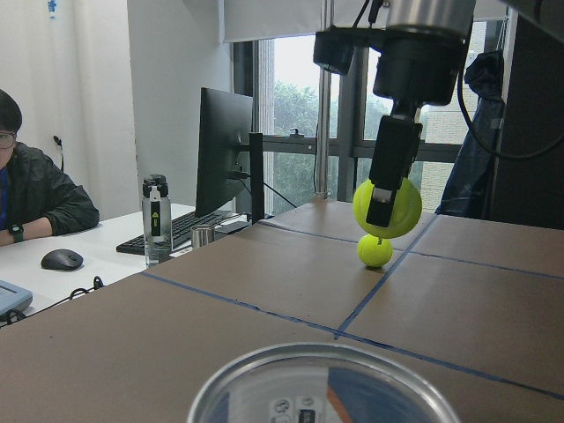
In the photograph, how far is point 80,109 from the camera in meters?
2.387

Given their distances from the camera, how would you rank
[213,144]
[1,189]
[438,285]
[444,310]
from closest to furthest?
[444,310] → [438,285] → [213,144] → [1,189]

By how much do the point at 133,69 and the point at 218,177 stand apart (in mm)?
1440

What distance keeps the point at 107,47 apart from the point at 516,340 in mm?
2357

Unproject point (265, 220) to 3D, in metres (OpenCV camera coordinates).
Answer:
(-0.046, 0.019, 1.134)

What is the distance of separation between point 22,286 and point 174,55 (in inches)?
74.84

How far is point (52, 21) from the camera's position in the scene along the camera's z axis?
7.144 feet

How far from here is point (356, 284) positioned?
0.725 metres

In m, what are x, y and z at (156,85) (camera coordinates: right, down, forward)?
(-0.729, -0.741, 2.372)

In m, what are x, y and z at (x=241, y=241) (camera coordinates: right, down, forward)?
(-0.095, 0.063, 0.958)

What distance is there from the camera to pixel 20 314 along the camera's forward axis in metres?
0.610

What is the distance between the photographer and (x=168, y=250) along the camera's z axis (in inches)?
41.21

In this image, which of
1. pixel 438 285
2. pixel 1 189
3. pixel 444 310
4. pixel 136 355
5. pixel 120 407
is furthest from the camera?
pixel 1 189

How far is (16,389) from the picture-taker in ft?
1.430

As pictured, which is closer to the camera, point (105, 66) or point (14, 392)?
point (14, 392)

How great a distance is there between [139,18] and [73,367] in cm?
219.4

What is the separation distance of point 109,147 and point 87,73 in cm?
42.8

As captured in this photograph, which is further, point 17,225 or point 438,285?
point 17,225

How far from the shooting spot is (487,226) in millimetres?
1113

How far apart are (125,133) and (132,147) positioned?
0.089 meters

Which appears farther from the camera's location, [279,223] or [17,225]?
[17,225]

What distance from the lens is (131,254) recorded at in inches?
45.59

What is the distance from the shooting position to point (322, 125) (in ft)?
4.392
